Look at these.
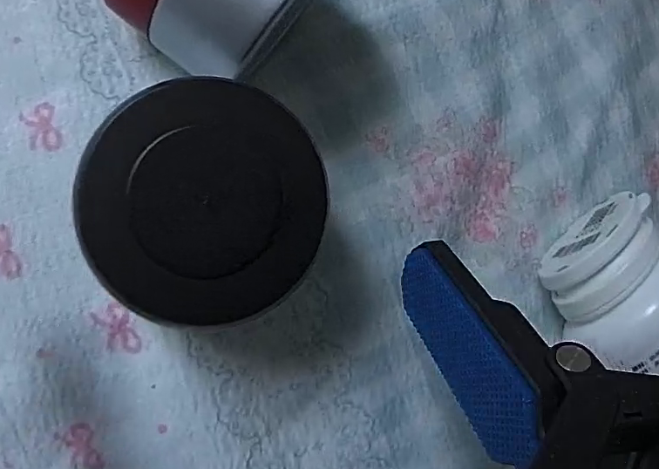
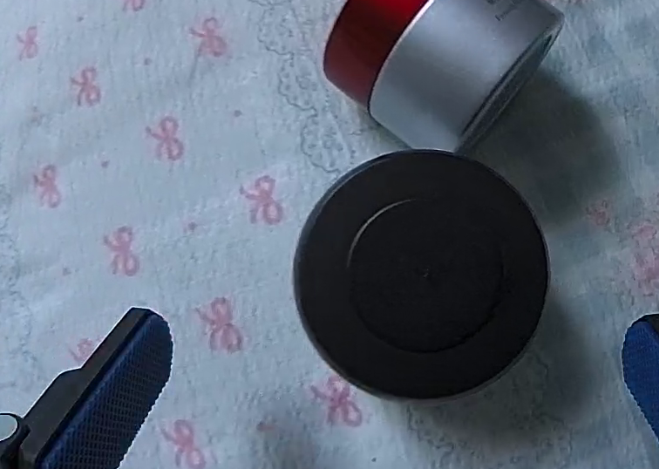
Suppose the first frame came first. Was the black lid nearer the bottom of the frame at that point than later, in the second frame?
No
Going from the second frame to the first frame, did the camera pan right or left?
Right
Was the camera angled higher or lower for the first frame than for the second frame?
Lower
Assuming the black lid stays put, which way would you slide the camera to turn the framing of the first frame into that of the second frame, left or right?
Left
